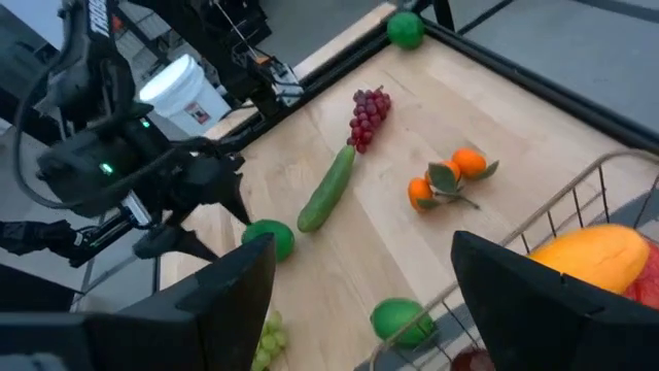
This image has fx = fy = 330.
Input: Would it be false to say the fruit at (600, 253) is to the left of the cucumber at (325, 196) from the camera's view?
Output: yes
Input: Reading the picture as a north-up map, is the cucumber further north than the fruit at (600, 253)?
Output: yes
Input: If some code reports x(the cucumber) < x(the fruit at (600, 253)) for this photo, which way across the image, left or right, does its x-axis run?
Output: right
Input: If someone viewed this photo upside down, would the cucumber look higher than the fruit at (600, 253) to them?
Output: no
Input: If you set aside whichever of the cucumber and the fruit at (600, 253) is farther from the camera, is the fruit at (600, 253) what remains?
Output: yes
